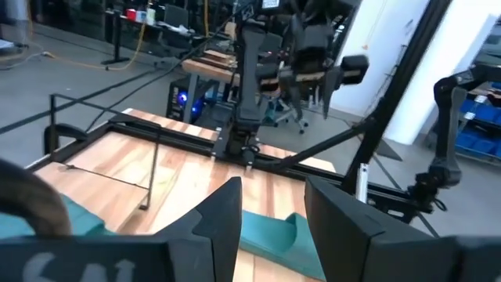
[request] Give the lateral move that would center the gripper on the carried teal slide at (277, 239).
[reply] Should be 0.036 metres to the right.
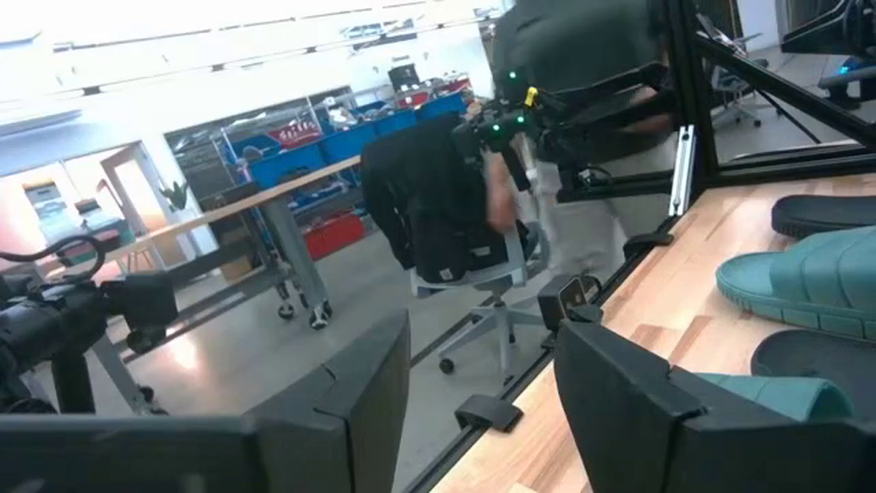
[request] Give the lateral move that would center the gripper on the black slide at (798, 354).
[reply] Should be 0.265 metres to the right.
